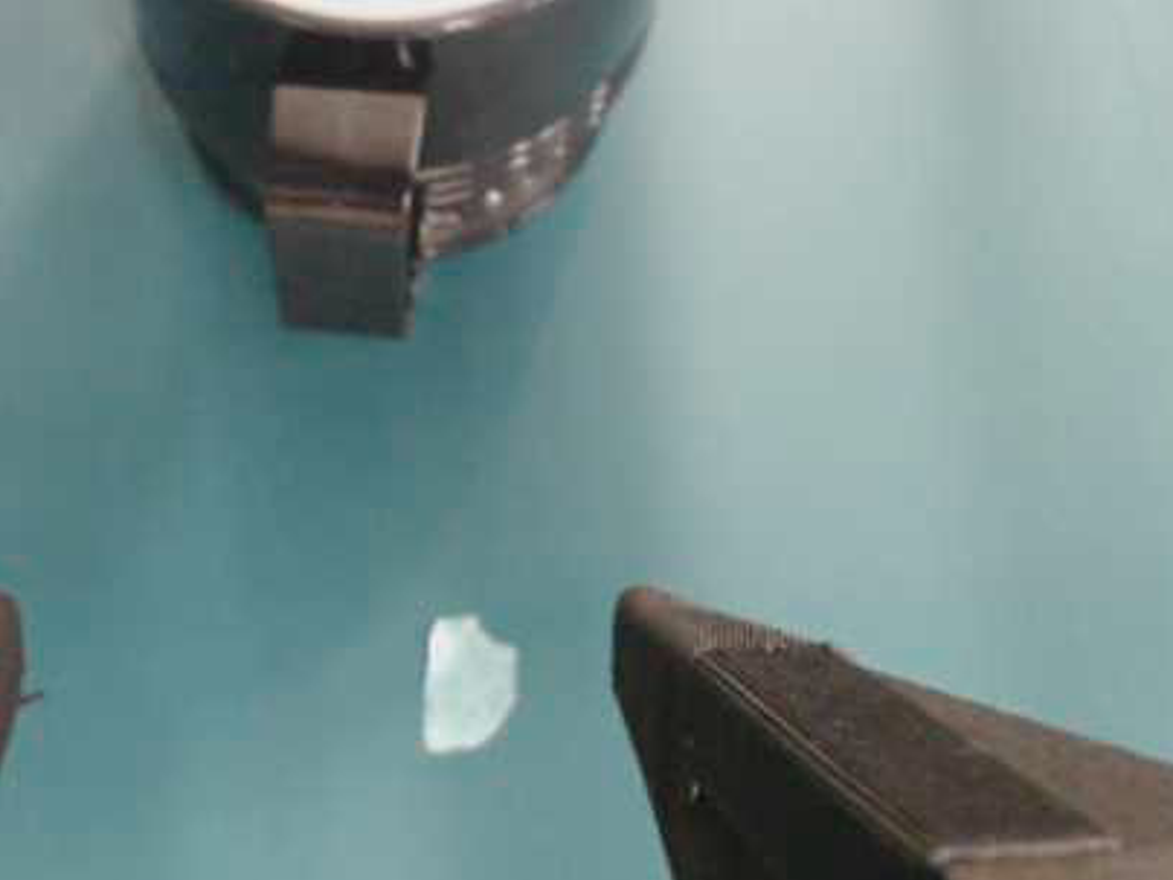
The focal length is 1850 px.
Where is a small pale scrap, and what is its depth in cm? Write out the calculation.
Location: (468, 686)
Opposite edges: (468, 614), (468, 753)
Size in pixels = 753 - 614 = 139 px
Physical size ≈ 1.9 cm
Depth = focal length × physical size / size in pixels = 1850 × 1.9 / 139 = 25.3 cm
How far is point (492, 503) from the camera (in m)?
0.250
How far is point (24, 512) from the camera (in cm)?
25.2
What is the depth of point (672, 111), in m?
0.265
